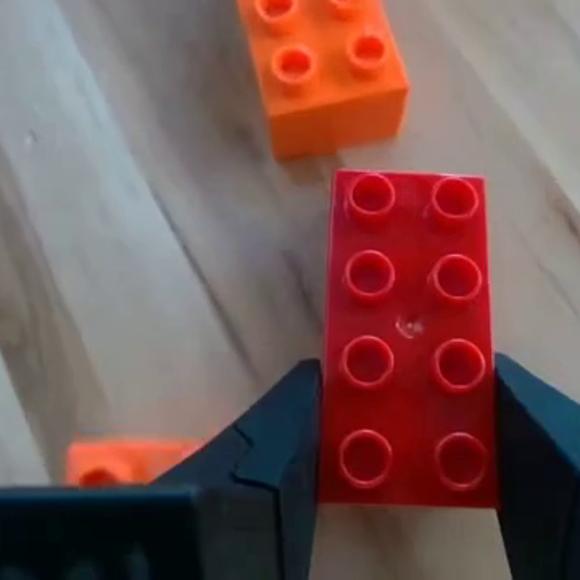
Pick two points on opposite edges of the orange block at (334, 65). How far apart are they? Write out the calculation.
True size: about 3.1 cm
Edges: (258, 83), (398, 50)
Apparent size = sqrt((398 - 258)^2 + (83 - 50)^2) = 144 px
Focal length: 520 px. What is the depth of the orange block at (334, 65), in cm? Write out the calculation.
Depth = focal length * true size / apparent size = 520 * 3.1 / 144 = 11.2 cm
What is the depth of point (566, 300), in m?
0.121
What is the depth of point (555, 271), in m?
0.123
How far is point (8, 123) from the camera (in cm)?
12.8
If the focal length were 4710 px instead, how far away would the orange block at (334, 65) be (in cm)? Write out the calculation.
Depth = focal length * true size / apparent size = 4710 * 3.1 / 144 = 101.4 cm
